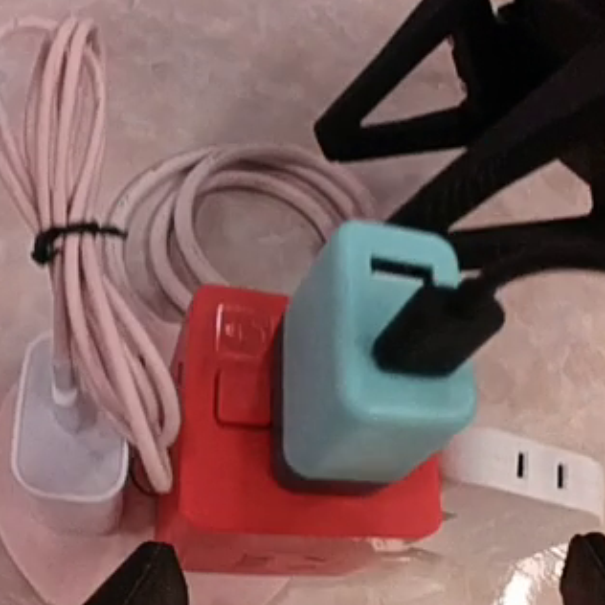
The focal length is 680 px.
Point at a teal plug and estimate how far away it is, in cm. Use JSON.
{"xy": [358, 422], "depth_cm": 10.5}
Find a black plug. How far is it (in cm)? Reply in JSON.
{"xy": [445, 322], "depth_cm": 9.9}
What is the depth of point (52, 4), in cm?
32.5
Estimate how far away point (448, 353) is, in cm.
10.3
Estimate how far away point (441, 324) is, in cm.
9.9
